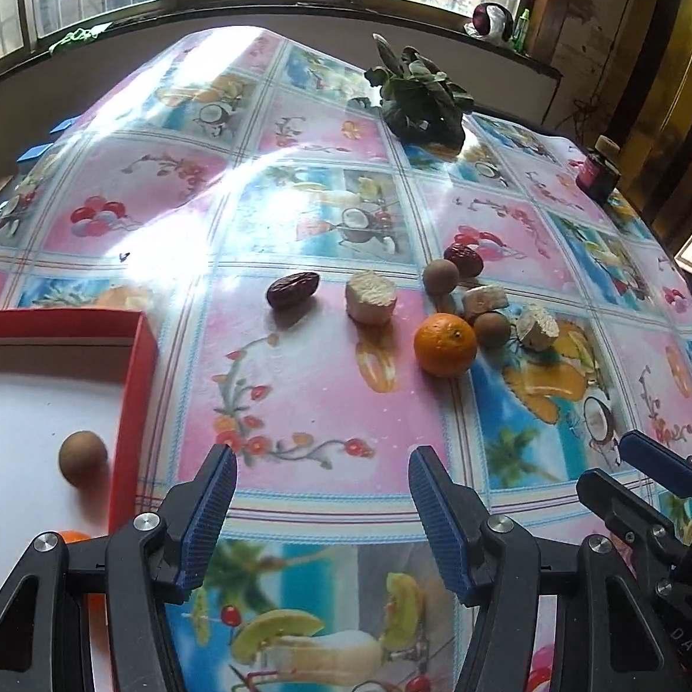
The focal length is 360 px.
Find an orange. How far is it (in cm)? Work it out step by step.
Position in the image: (444, 340)
Edge pixels: (445, 313), (445, 377)
Apparent size = 377 - 313 = 64 px
Real size ≈ 3.3 cm
Distance = focal length · real size / apparent size = 360 · 3.3 / 64 = 18.6 cm
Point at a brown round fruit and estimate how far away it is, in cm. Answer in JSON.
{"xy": [82, 456], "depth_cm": 12.7}
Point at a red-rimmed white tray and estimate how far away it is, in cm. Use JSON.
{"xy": [10, 382], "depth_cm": 15.3}
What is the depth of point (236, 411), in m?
0.170
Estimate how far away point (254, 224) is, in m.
0.239
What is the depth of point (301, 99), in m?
0.339
